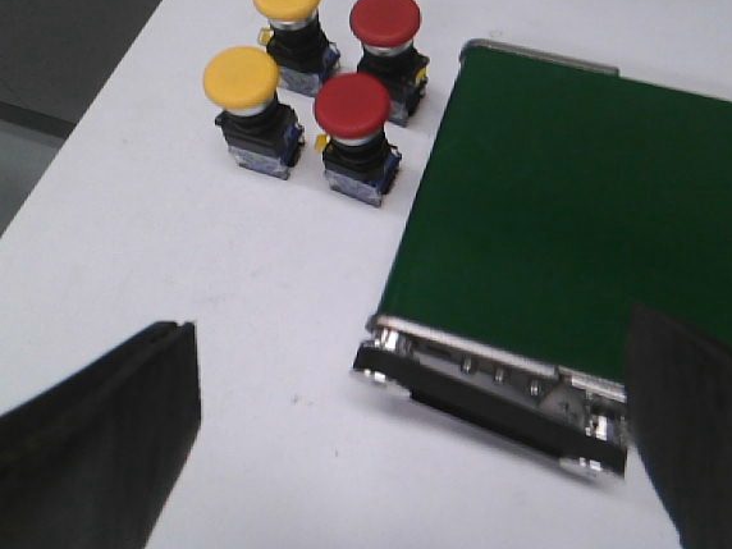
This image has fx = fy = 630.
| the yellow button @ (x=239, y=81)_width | 3.7 centimeters |
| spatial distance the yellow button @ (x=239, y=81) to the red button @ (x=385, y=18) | 8.3 centimeters |
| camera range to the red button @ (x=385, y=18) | 33.1 centimeters |
